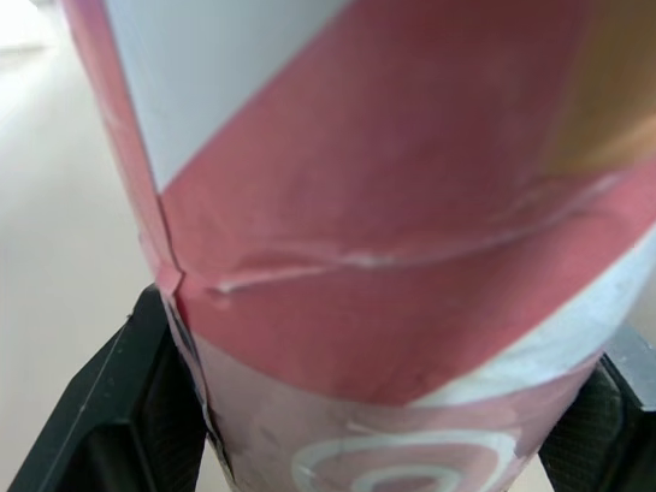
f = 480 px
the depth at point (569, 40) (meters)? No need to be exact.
0.04m
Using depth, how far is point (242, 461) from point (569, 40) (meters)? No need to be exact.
0.07m
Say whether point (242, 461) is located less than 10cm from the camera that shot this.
Yep
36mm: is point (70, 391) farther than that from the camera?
Yep
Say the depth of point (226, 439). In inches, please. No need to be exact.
3in
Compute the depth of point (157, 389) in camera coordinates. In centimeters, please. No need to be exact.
6cm
